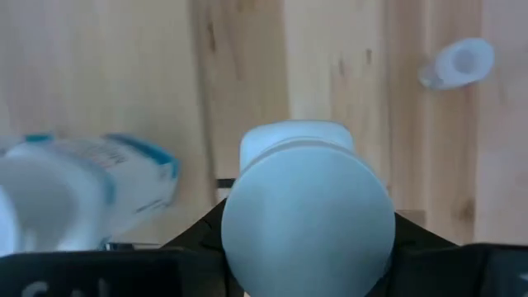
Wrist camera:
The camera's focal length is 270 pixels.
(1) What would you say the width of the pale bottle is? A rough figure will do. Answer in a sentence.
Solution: It measures about 3 centimeters.
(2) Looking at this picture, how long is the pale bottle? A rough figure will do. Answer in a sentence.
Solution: It's about 6 centimeters long.
